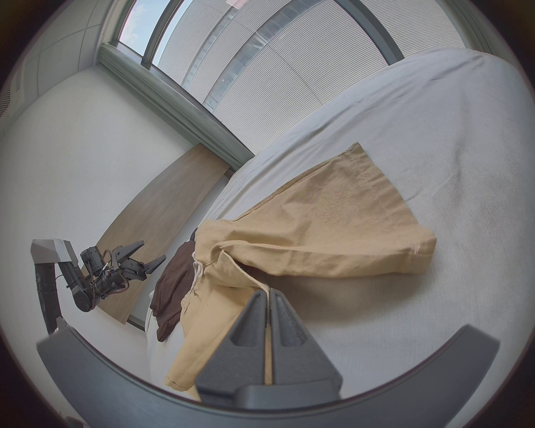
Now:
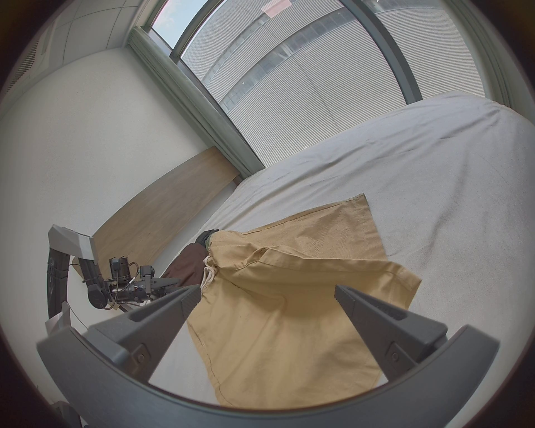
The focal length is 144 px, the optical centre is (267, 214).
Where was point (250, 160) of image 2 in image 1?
[239, 151]
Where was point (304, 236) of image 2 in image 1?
[293, 202]
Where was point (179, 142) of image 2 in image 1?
[164, 146]
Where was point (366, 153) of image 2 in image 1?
[354, 111]
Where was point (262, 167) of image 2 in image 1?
[252, 156]
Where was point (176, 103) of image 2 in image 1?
[155, 108]
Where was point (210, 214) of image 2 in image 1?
[205, 212]
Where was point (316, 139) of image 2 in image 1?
[302, 117]
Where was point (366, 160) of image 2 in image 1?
[354, 116]
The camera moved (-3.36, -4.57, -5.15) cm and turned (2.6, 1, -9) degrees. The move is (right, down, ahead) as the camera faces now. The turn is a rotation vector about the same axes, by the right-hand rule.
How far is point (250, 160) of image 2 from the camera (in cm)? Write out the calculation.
In image 1: (239, 151)
Lens distortion: small
Corrected for the turn = (239, 151) rotated by (-2.6, -1, 9) degrees = (246, 155)
Shift in y = 155 - 160 = -5 px, too small to triangulate
Depth ≈ 129.7 cm
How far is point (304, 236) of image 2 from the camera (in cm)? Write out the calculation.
In image 1: (293, 202)
Lens distortion: small
Corrected for the turn = (293, 202) rotated by (-2.6, -1, 9) degrees = (291, 213)
Shift in y = 213 - 236 = -23 px
Pixels from centre = 213 - 214 = -1 px
Depth = (focal length × move down - pixels from centre × move ahead) / shift = (144 × (-4.57) - (-1) × (-5.15)) / (-23) = (-658.08 - 5.15) / (-23) = -663.23 / (-23) = 28.8 cm
